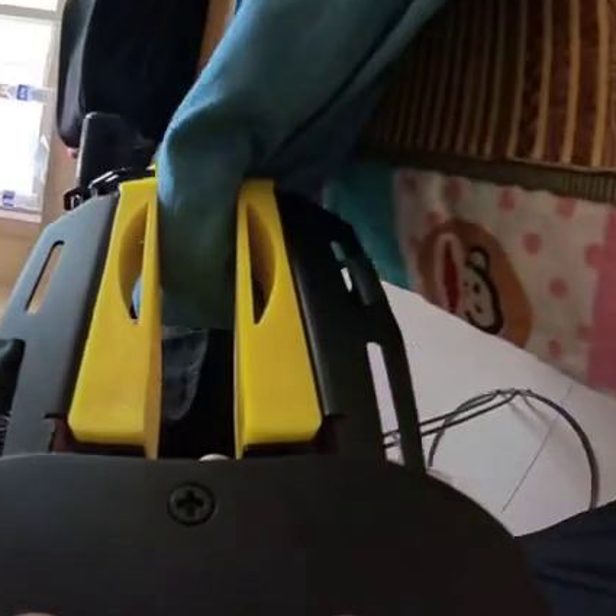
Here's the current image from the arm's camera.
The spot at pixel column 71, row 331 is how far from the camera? 69 millimeters
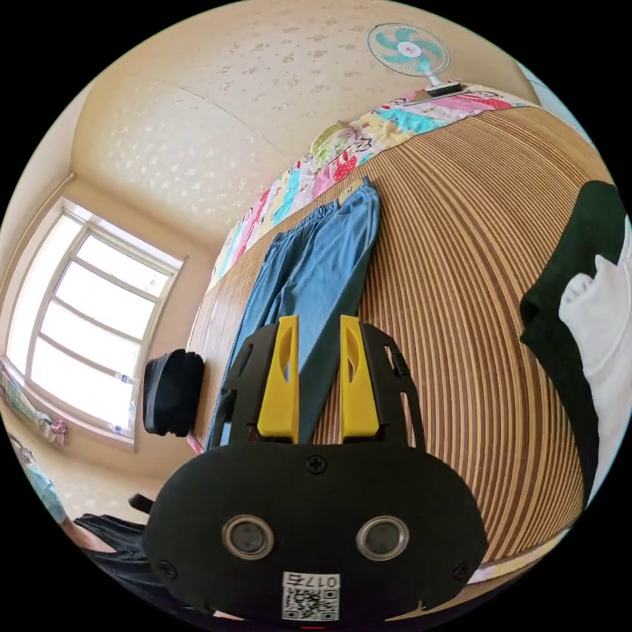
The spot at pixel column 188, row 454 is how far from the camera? 1344 millimeters
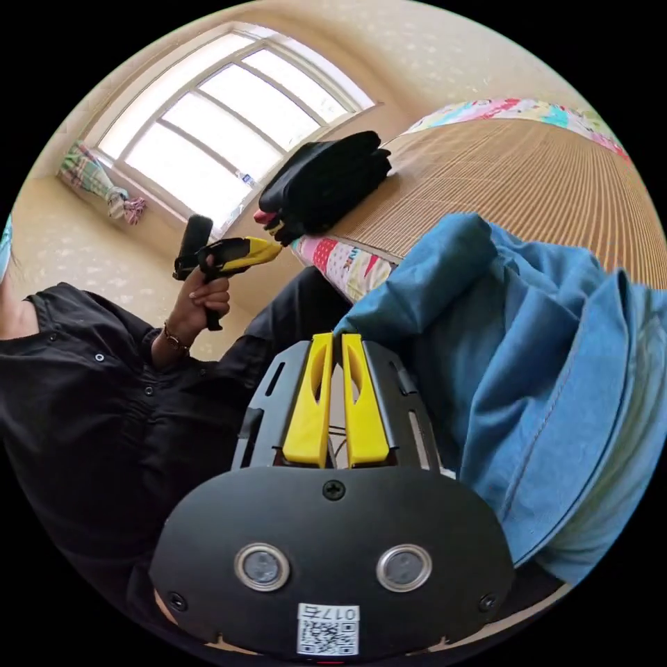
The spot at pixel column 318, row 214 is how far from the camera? 538 millimeters
